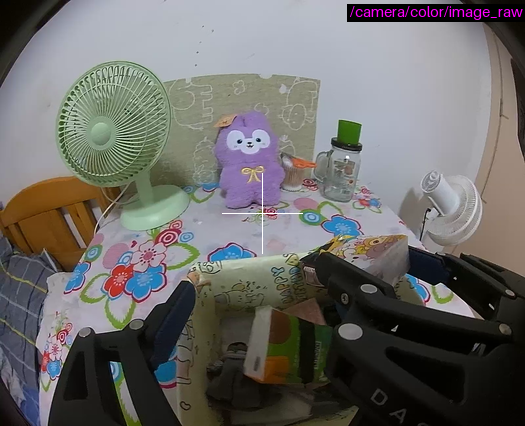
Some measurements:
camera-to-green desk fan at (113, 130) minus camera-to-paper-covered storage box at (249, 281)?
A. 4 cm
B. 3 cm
B.
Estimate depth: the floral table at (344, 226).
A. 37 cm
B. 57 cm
A.
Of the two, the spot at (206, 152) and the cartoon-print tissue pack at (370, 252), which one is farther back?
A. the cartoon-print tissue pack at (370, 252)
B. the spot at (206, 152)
B.
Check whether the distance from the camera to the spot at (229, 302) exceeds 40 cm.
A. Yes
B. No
B.
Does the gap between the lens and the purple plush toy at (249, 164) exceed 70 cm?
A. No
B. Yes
A.
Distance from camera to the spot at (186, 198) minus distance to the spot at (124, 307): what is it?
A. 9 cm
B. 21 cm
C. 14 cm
B.
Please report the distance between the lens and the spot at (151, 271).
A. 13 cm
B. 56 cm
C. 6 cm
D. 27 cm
D.
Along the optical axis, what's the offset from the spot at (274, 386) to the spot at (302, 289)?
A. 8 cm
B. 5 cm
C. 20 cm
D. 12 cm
A.
